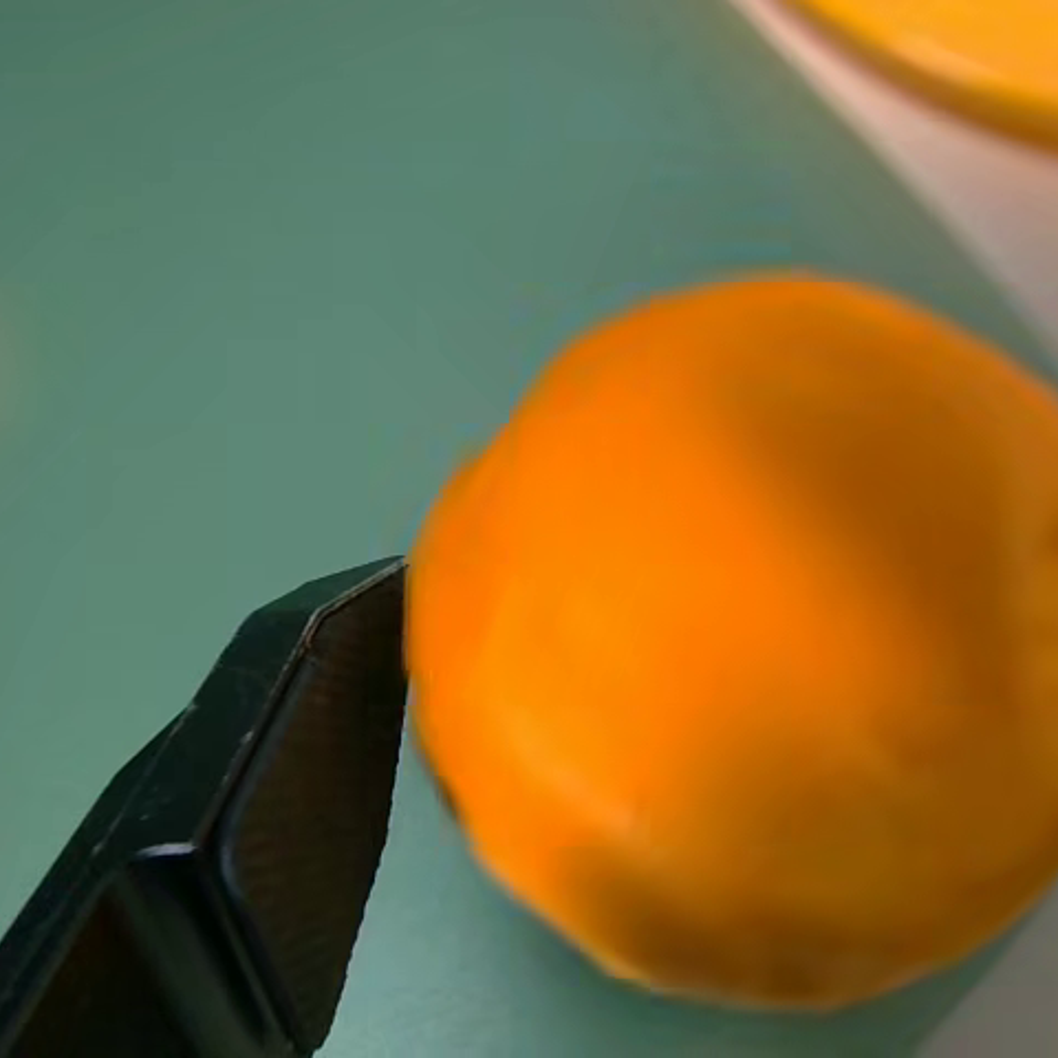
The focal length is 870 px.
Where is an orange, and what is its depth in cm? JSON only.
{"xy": [781, 640], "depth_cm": 6.1}
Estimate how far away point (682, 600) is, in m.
0.062
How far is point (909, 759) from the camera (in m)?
0.060
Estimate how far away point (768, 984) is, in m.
0.062
